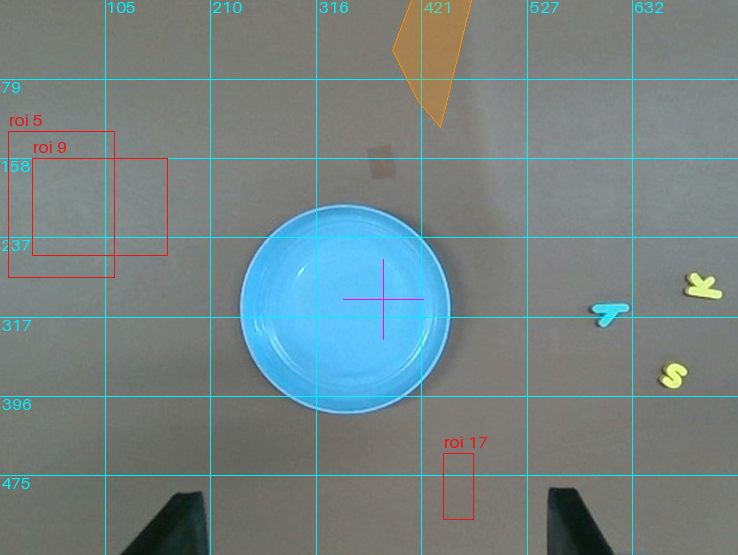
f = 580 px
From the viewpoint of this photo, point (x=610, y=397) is 0.550 m away.
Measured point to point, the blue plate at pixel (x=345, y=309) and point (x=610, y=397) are 0.275 m apart.
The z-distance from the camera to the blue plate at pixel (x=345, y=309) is 0.568 m.
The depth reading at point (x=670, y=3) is 0.525 m.
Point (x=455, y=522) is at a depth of 0.572 m.
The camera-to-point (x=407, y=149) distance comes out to 0.558 m.
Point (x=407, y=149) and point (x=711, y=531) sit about 0.486 m from each other.
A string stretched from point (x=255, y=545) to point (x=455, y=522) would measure 0.205 m.
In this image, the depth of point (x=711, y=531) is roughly 0.546 m.
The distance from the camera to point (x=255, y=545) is 0.594 m.
